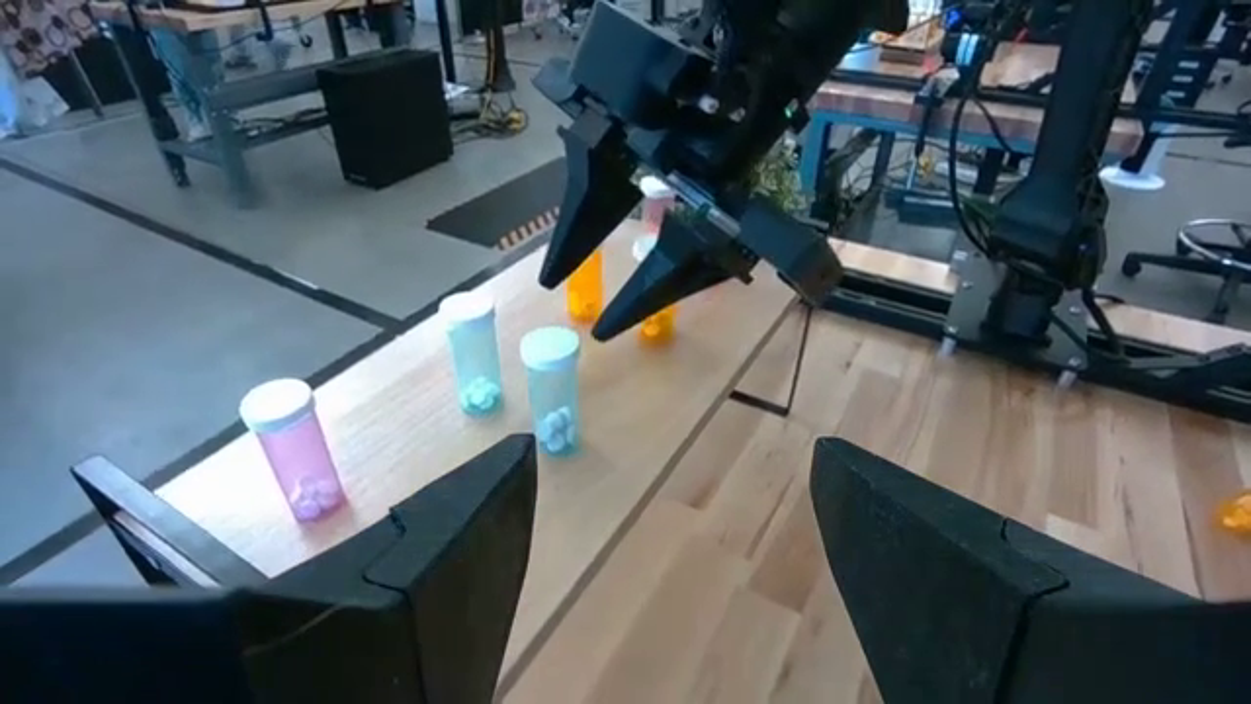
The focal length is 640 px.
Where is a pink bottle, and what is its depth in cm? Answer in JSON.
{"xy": [290, 448], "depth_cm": 24.9}
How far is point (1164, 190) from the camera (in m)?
2.976
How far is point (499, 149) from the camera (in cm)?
365.3
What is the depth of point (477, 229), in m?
2.815
